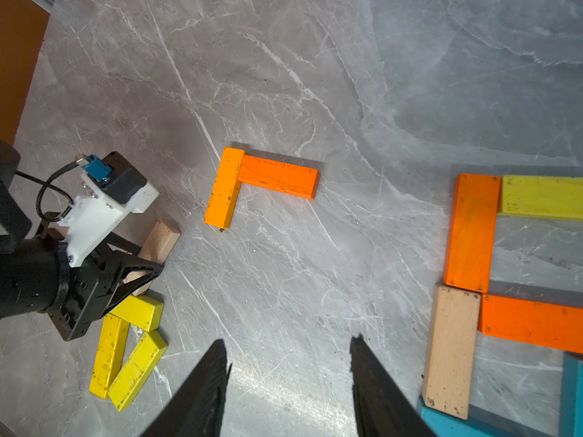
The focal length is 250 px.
In this picture, how far from the camera is the surface at <512, 146>, in inches? Return JSON.
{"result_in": 8.5}
I need to know which is nearer the camera, the surface at <136, 359> or the surface at <106, 268>. Return JSON.
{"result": "surface at <106, 268>"}
I'd like to know which is nearer the camera: the surface at <252, 284> or the surface at <451, 151>. Return JSON.
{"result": "surface at <451, 151>"}
Need depth of the surface at <441, 334> from the camera. Give it in inches. Return JSON.
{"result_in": 7.9}
Tell me the distance between the camera and the surface at <90, 157>. Give it in inches. Return JSON.
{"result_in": 8.3}
